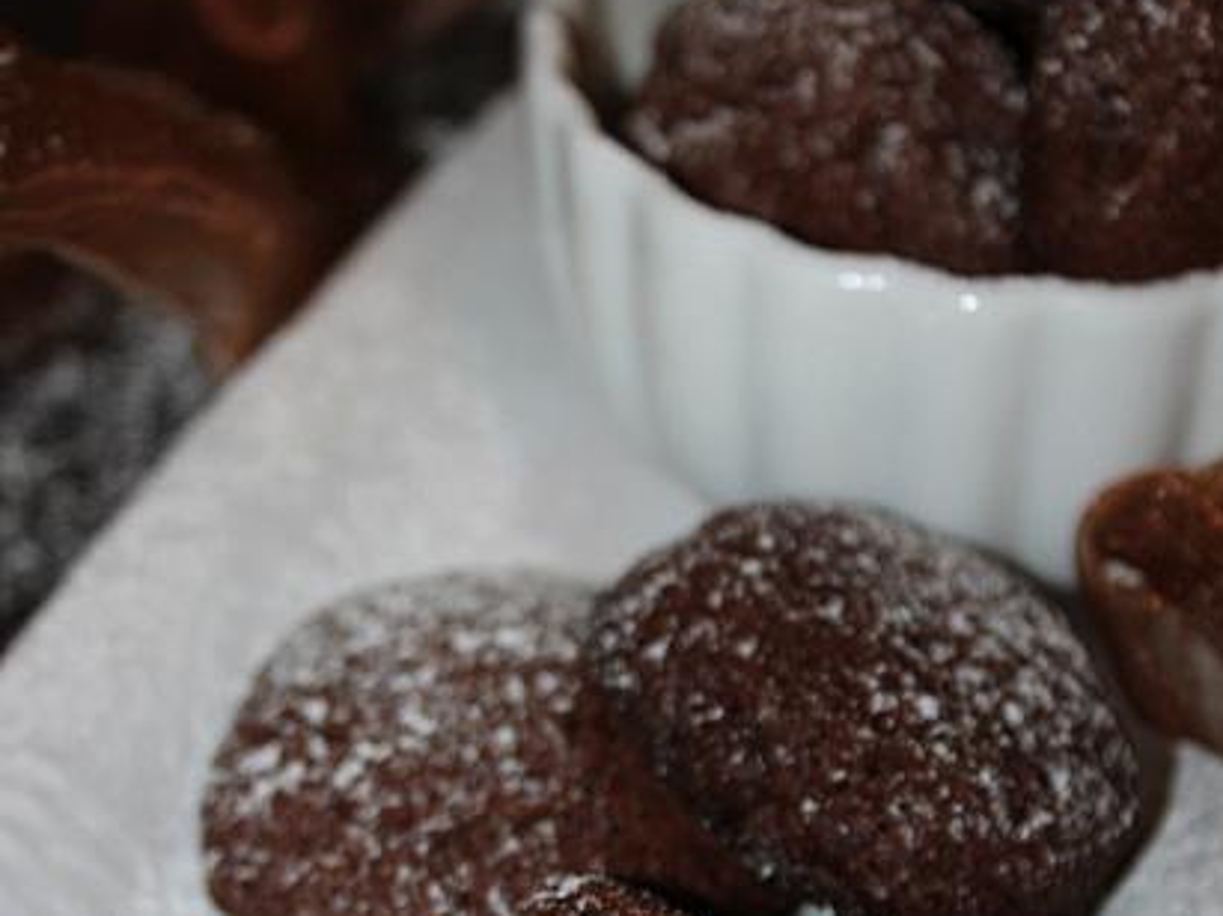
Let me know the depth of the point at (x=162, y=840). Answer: 34.7 cm
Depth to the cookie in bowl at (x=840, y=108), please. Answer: 34.6 cm
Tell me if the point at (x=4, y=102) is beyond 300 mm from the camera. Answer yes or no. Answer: Yes
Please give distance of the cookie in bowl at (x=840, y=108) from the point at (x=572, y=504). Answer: 6.2 cm
